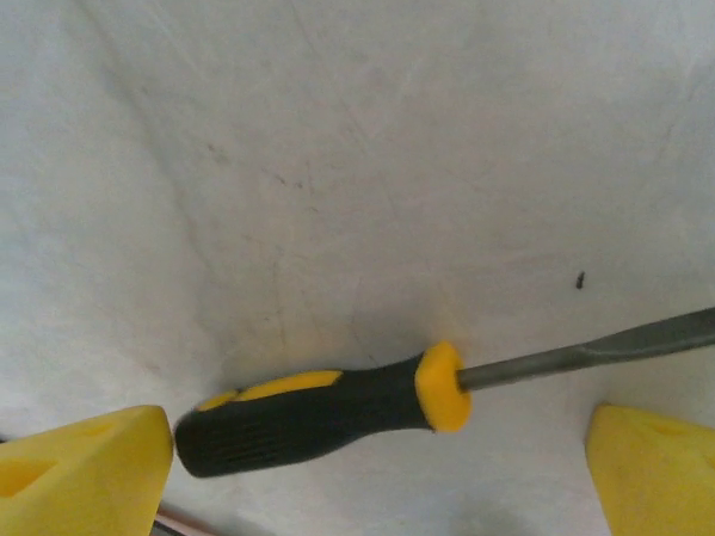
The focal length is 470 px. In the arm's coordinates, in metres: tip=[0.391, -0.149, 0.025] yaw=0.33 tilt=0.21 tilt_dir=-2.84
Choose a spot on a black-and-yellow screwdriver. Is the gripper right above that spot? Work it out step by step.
Black-and-yellow screwdriver: pixel (322, 408)
Where the gripper would land: (379, 432)
Gap right in the picture ≈ -0.011 m
Gap up in the picture ≈ 0.006 m
Picture right, in the arm's axes = (cos(yaw), sin(yaw)) = (cos(0.33), sin(0.33)) = (0.946, 0.324)
Picture up, in the arm's axes = (-sin(yaw), cos(yaw)) = (-0.324, 0.946)
Move = gap right · picture right + gap up · picture up = -0.011 · (0.946, 0.324) + 0.006 · (-0.324, 0.946) = (-0.012, 0.002) m
Goal = tip + move = (0.391, -0.149) + (-0.012, 0.002) = (0.379, -0.147) m
Distance to move = √((-0.012)² + 0.002²) = 0.012 m
Lined up (within 0.02 m)? 0.012 < 0.02, so yes
